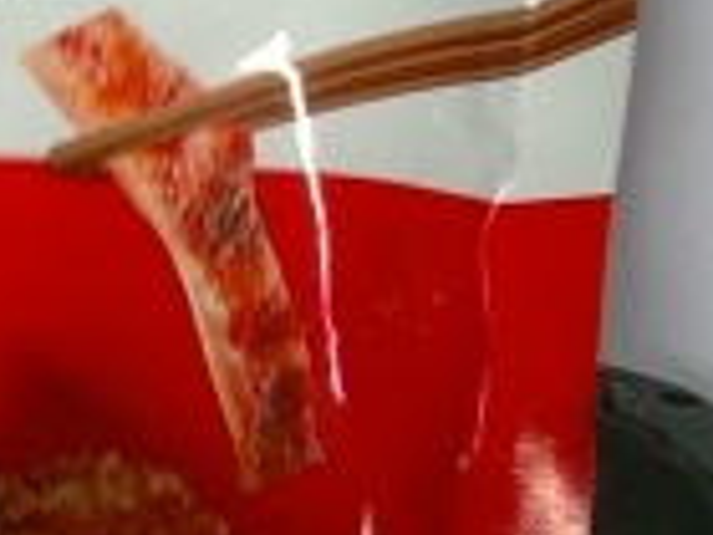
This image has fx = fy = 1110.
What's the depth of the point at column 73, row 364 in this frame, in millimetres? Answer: about 100 mm
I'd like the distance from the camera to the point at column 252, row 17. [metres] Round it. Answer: about 0.12 m
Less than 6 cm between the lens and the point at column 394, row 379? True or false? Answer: false
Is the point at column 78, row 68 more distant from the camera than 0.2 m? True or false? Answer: false
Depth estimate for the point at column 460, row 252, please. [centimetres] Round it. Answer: about 10 cm
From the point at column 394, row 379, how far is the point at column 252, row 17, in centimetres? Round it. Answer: about 5 cm
